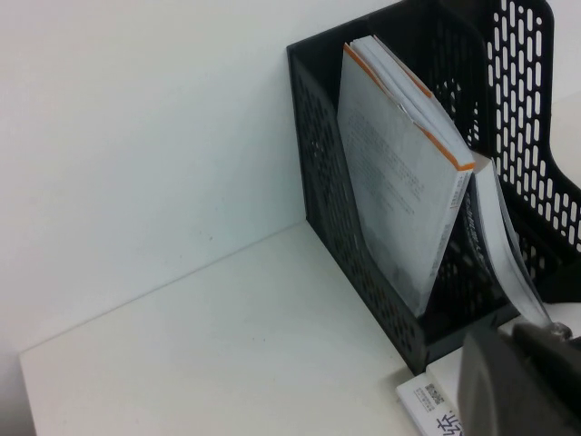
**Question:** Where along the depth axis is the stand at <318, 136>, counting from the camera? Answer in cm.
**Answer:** 55.5 centimeters.

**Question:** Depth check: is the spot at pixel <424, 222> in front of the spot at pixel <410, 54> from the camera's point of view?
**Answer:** Yes.

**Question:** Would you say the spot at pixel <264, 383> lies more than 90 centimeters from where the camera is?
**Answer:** No.

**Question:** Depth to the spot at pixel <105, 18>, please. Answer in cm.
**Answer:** 44.5 centimeters.

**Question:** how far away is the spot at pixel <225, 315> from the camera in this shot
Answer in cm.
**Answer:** 67.4 centimeters.

